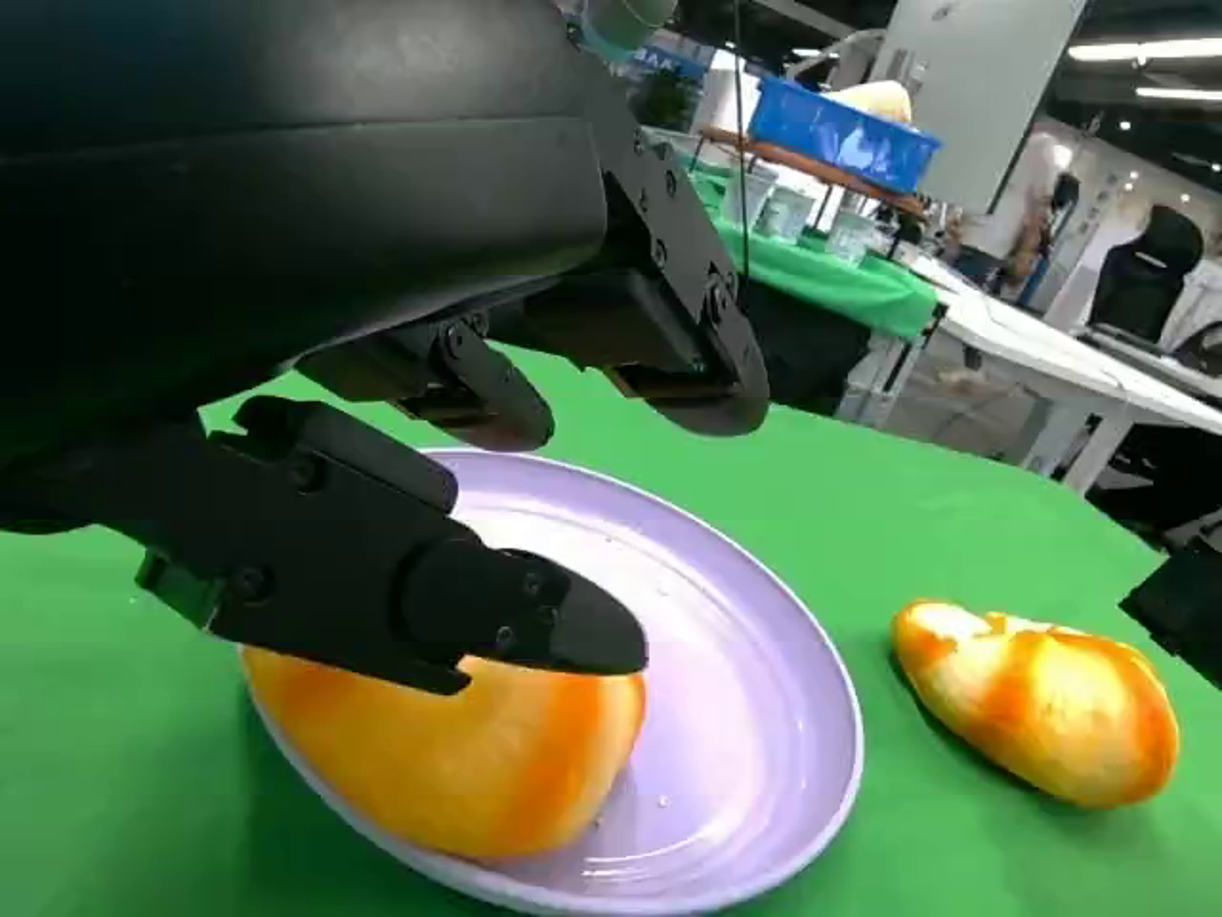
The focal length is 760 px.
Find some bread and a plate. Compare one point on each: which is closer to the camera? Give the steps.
Bread: pixel (503, 768), depth ≈ 15.7 cm
Plate: pixel (736, 788), depth ≈ 22.7 cm
Depths: 15.7 < 22.7
Closer: bread
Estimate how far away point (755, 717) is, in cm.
25.9
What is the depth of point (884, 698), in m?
0.298
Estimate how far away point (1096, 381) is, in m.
1.000
